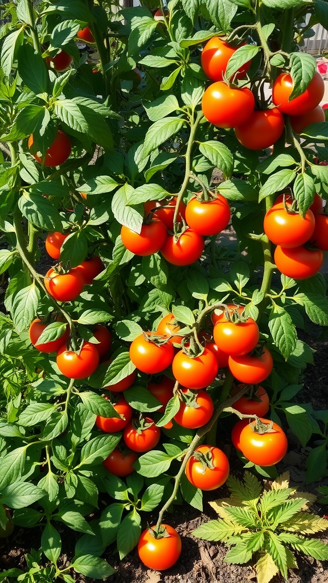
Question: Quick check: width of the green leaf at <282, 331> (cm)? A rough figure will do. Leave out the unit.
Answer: 3

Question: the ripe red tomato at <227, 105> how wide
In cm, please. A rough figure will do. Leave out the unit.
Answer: 7

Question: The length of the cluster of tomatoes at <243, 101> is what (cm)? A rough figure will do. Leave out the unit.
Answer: 17

